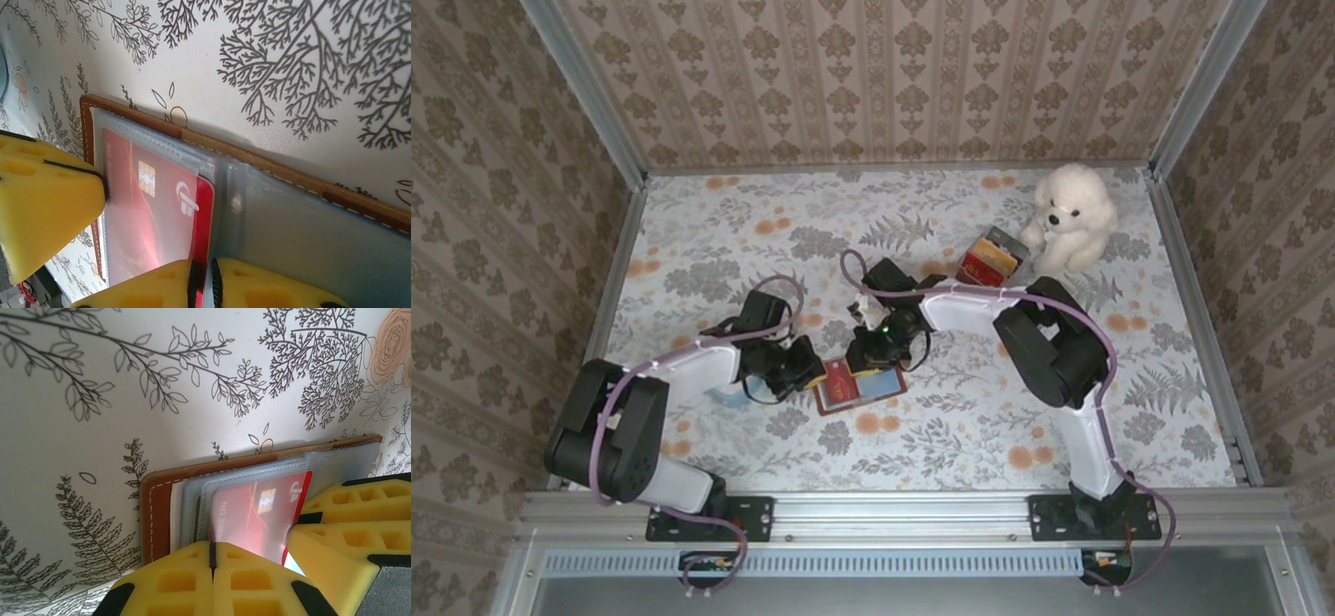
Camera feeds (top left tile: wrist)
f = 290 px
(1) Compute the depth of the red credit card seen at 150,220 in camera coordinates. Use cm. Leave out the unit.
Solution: 10.0
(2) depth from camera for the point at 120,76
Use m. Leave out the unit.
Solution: 0.102
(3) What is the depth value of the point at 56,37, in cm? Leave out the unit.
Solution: 12.1
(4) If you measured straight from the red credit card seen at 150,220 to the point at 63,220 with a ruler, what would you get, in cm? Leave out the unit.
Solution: 3.0
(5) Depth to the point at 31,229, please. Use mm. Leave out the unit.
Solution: 89
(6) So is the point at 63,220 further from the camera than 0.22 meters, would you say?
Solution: no
